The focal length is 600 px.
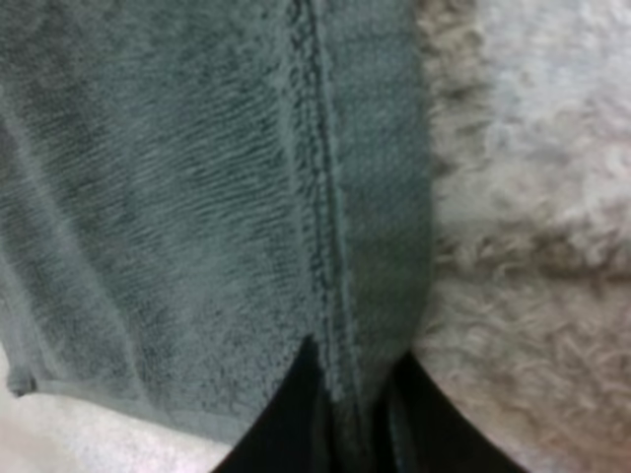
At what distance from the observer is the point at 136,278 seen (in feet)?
0.627

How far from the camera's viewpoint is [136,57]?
0.457 feet

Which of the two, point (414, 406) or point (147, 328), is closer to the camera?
point (414, 406)

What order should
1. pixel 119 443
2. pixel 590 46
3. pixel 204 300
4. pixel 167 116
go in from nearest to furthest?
pixel 590 46, pixel 167 116, pixel 204 300, pixel 119 443

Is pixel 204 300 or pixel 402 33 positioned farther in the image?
pixel 204 300

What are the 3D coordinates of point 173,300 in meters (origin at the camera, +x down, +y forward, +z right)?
(0.016, 0.182, -0.045)

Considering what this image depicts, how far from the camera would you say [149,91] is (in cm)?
14.3

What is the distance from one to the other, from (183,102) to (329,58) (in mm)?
48

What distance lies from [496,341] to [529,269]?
0.017 metres

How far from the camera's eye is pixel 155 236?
171 mm

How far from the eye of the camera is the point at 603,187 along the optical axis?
87mm

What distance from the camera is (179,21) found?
0.406 feet

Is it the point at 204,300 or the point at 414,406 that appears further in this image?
the point at 204,300

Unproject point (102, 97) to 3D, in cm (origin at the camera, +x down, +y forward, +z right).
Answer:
(-3.9, 15.8, -5.7)

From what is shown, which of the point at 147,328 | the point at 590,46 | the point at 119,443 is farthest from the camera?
the point at 119,443

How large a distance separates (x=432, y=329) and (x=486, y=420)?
0.067 feet

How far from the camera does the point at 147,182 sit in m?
0.161

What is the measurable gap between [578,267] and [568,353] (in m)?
0.016

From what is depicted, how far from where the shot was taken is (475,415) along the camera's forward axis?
12.0 centimetres

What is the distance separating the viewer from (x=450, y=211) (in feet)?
0.353

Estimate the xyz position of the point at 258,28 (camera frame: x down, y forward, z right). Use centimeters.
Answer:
(-3.9, 10.9, -1.1)

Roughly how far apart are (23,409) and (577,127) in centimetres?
34.0

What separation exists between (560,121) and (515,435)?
0.059 meters
